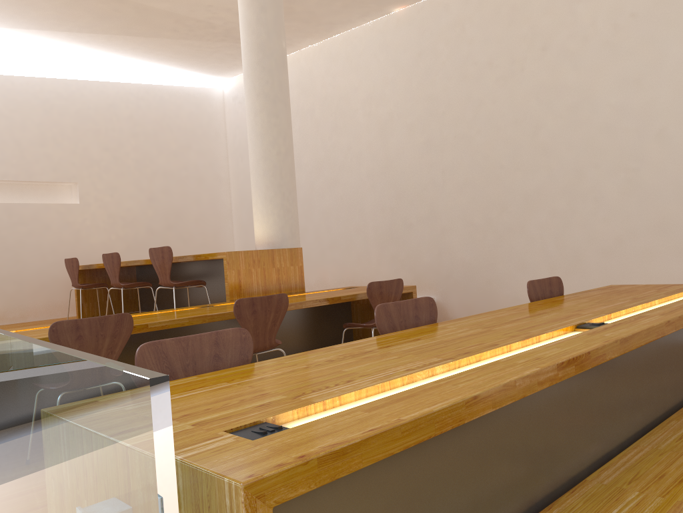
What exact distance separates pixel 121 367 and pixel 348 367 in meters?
0.82

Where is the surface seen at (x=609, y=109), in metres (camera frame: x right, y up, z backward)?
(2.21, 1.21, -4.87)

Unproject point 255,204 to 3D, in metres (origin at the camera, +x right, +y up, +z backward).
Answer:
(-0.81, 0.49, -5.53)

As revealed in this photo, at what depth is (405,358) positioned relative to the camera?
163 centimetres

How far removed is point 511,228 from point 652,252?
1251 millimetres

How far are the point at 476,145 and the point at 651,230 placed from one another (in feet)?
5.94

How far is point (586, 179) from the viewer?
5.04 m

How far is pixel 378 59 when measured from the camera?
6.65 m

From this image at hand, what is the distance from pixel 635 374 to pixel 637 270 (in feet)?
11.0

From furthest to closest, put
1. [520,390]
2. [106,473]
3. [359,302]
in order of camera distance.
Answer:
[359,302]
[520,390]
[106,473]

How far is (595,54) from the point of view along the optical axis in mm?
4927

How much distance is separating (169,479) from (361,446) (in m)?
0.33

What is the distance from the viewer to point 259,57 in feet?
17.8

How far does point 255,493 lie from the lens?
2.66ft

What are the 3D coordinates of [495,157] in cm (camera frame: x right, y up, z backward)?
(147, 94, -565)

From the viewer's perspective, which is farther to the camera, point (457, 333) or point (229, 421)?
point (457, 333)

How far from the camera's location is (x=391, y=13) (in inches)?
255

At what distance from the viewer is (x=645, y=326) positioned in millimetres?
1893

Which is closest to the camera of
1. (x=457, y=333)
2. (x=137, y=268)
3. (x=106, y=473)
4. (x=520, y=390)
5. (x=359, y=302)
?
(x=106, y=473)

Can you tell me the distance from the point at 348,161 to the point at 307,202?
0.90 meters

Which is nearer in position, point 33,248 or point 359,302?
point 359,302

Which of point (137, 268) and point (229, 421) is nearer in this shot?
point (229, 421)

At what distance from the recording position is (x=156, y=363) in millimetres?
1665
